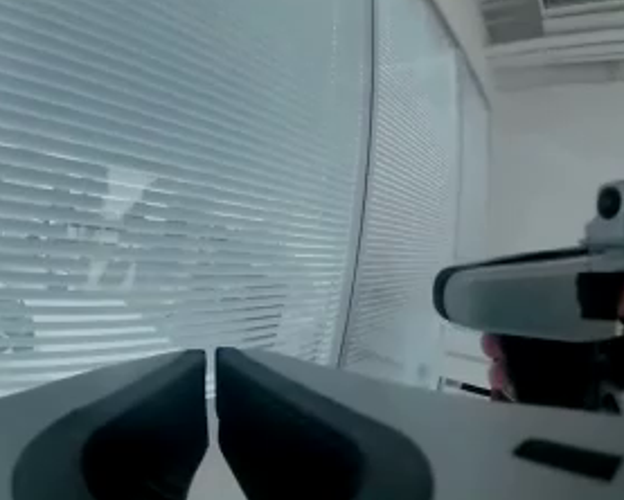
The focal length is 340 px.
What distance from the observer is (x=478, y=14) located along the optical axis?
2501mm

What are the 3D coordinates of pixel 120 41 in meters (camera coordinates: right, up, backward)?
(-0.272, 0.311, -0.389)

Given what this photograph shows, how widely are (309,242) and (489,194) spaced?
2.621 metres

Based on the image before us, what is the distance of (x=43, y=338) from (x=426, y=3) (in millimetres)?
1957

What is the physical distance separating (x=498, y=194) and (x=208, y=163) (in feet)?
9.949

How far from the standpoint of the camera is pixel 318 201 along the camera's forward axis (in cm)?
83.5

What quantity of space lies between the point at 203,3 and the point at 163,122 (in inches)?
9.98

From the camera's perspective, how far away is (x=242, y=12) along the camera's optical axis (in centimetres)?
56.9

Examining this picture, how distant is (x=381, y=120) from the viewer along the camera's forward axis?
1043 mm

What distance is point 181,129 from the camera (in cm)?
50.4

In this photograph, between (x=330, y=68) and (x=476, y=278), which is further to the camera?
(x=330, y=68)

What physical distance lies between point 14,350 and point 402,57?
1.397 m

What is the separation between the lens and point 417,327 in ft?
5.123

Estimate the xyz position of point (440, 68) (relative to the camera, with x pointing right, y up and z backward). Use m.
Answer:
(0.682, 0.869, -1.580)

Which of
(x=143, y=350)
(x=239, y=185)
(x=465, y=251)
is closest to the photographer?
(x=143, y=350)

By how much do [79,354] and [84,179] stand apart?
26.7 cm

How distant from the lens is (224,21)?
1.766 feet

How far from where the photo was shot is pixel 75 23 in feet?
1.075

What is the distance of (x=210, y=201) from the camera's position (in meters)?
0.577

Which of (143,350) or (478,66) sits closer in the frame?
(143,350)

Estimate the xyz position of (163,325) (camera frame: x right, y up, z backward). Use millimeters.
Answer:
(-245, -135, -539)

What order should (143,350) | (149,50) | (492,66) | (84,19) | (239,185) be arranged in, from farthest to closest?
(492,66)
(239,185)
(143,350)
(149,50)
(84,19)

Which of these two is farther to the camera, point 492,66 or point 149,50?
point 492,66
